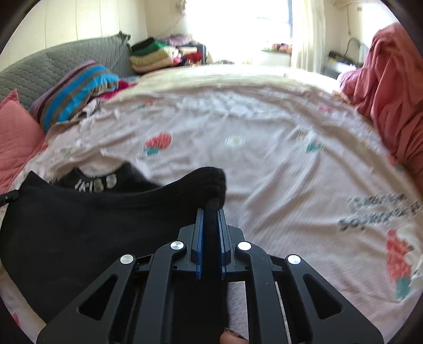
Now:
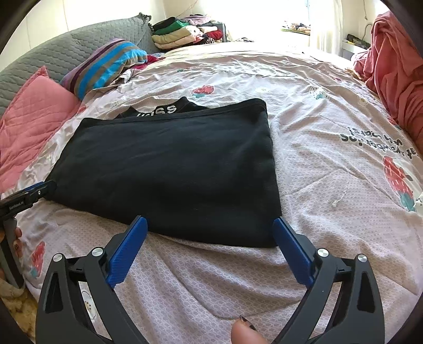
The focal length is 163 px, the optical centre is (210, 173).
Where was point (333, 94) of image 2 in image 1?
[326, 136]
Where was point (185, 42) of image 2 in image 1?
[162, 64]
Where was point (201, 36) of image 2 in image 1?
[179, 58]
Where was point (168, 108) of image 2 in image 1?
[107, 179]
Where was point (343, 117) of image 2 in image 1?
[341, 181]
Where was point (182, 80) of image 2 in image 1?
[140, 122]
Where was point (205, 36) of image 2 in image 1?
[183, 58]
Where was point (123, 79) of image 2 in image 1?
[85, 113]
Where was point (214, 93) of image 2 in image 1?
[171, 147]
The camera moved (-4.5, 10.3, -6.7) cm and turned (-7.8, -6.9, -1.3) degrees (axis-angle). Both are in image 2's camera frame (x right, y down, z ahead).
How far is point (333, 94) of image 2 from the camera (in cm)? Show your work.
In image 1: (326, 136)
Lens distortion: too large to triangulate
Depth ≈ 29.0 cm
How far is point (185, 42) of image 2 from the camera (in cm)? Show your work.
In image 1: (162, 64)
Lens distortion: too large to triangulate
Depth ≈ 130.3 cm
